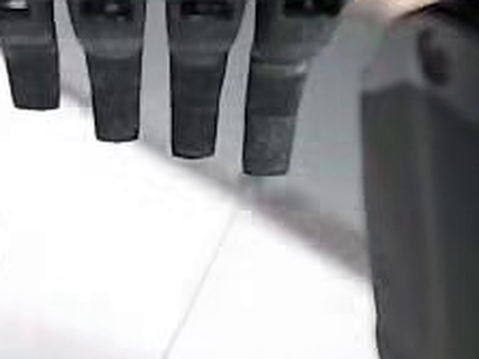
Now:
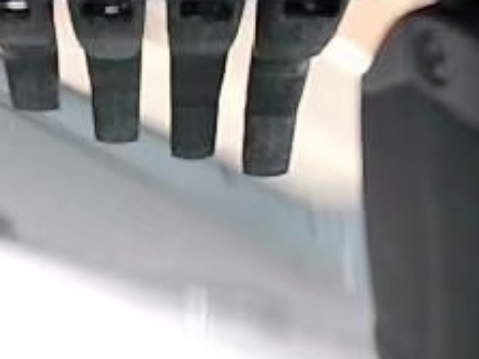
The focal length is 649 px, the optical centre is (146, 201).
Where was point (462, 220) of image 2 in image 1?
on the gripper
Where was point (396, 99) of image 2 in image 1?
on the gripper
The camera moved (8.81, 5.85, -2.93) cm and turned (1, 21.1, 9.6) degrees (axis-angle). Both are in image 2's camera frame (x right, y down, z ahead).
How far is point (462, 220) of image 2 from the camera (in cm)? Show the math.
Same point in image 1: it moves with the camera, so can't triangulate
Estimated depth ≈ 6.1 cm
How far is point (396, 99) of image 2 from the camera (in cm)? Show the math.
Same point in image 1: it moves with the camera, so can't triangulate
Estimated depth ≈ 6.8 cm
